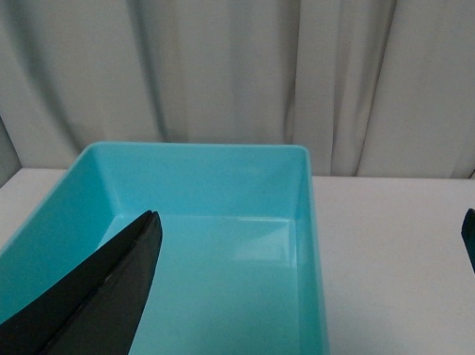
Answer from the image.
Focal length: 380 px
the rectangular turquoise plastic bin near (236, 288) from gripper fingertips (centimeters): 30.8
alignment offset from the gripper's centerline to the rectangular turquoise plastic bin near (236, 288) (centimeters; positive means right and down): (-4.5, 25.2)
